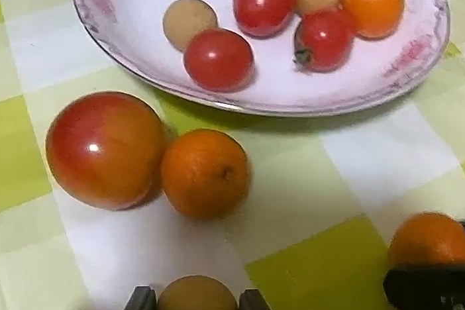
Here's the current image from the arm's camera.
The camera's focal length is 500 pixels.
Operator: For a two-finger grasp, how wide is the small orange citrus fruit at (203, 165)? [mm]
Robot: 33 mm
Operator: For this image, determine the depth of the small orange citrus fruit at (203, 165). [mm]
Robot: 173 mm
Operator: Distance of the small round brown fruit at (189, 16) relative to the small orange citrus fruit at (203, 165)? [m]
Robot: 0.075 m
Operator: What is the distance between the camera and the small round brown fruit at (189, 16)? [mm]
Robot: 207 mm
